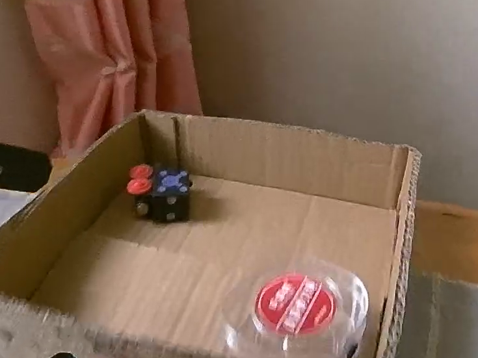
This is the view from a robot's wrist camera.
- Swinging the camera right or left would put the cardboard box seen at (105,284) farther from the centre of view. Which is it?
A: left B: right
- B
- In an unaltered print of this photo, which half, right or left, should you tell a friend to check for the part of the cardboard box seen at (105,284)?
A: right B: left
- B
